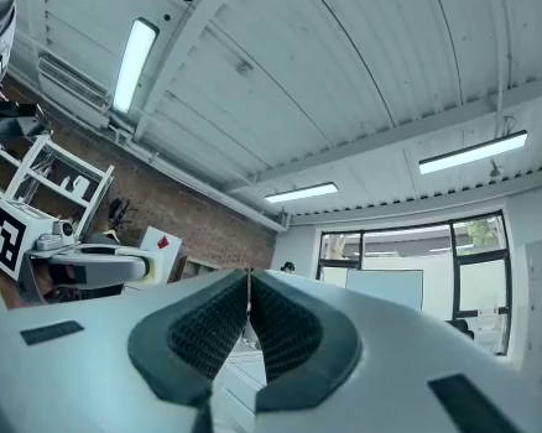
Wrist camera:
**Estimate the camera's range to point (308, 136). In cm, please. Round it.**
208 cm.

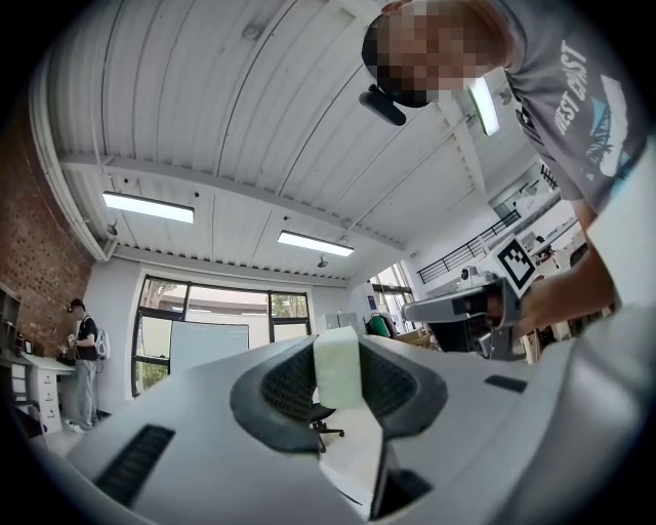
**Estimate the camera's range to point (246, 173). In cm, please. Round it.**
140 cm.

